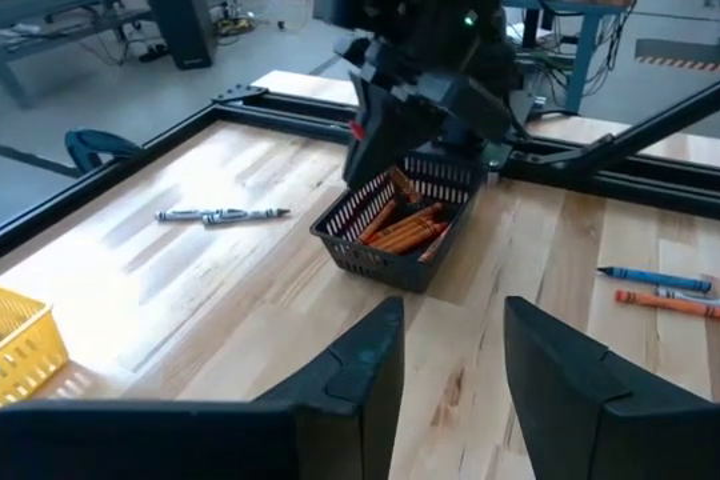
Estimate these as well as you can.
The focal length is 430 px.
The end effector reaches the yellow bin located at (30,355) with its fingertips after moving 283 mm to the left, 121 mm down and 157 mm forward.
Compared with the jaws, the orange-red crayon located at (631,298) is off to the right.
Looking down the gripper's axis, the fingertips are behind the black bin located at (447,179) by 352 mm.
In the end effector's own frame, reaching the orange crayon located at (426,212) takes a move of 4 mm to the left, 66 mm down and 329 mm forward.
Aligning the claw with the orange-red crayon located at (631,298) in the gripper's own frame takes 168 mm to the right and 111 mm down.
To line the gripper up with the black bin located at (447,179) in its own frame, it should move 18 mm to the right and 36 mm down.
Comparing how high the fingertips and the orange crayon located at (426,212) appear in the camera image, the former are lower.
